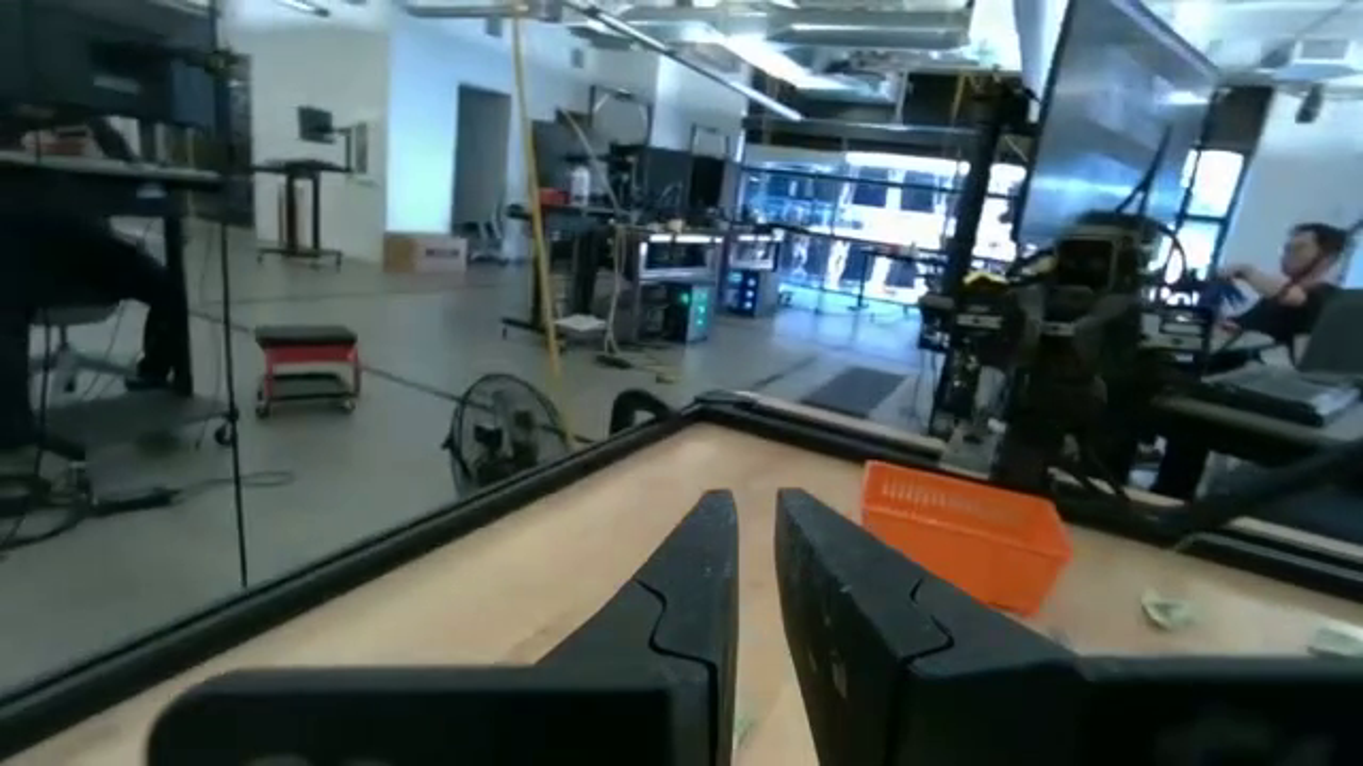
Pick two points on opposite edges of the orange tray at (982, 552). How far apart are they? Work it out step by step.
Actual span ≈ 14.1 cm
Edge pixels: (863, 514), (1063, 564)
Apparent span = √((1063 − 863)² + (564 − 514)²) = 206 px
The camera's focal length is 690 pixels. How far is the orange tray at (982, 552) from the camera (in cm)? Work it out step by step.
Depth = focal length × actual span ÷ apparent span = 690 × 14.1 ÷ 206 = 47.2 cm
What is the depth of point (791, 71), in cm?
493.2
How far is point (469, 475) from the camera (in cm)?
198.8
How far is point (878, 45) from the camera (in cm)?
470.3
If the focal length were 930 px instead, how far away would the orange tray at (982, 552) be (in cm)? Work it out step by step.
Depth = focal length × actual span ÷ apparent span = 930 × 14.1 ÷ 206 = 63.7 cm
